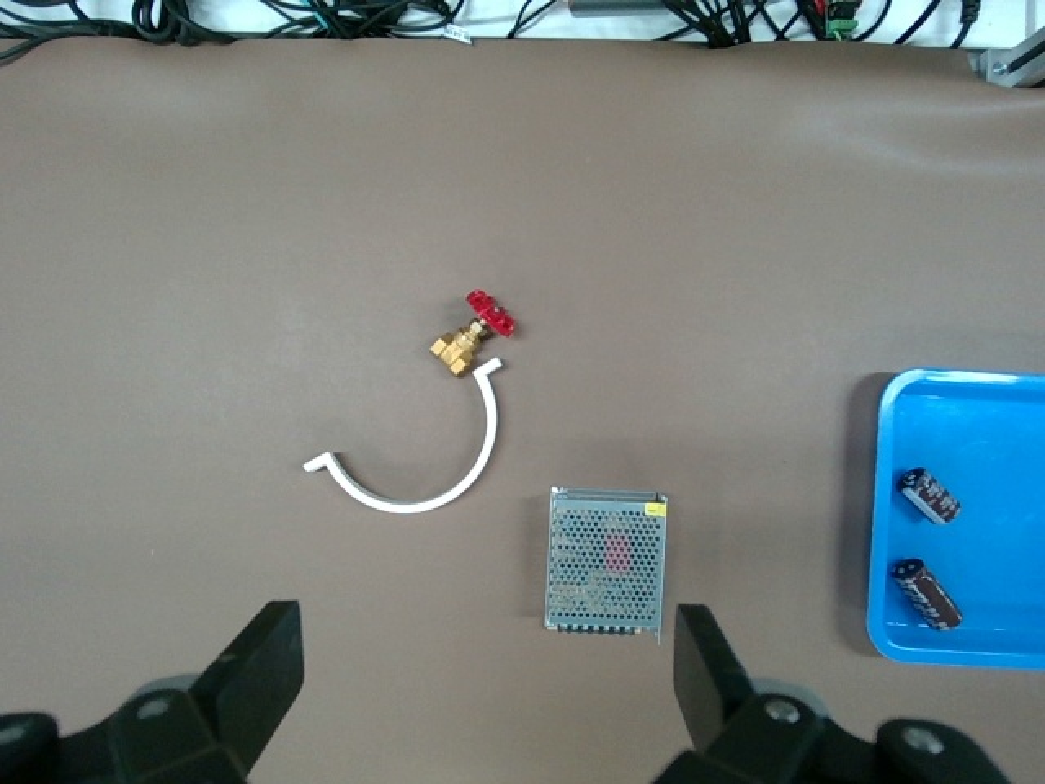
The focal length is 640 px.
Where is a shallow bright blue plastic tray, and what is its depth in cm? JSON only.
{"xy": [967, 425], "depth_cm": 58.8}
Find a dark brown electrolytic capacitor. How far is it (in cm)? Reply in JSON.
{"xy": [916, 580], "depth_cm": 56.0}
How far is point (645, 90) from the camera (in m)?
0.588
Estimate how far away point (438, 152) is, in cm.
58.5
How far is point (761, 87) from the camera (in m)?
0.590
